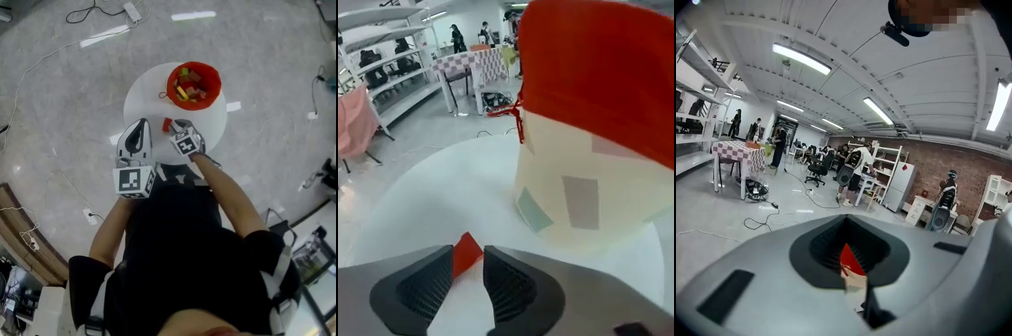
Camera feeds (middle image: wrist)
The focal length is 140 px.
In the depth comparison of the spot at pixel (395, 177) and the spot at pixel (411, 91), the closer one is the spot at pixel (395, 177).
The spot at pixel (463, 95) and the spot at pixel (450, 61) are 1.06 m apart.
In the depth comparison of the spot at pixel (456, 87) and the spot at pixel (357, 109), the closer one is the spot at pixel (357, 109).
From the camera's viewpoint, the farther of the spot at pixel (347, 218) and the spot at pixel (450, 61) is the spot at pixel (450, 61).
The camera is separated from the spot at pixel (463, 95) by 2.27 m.
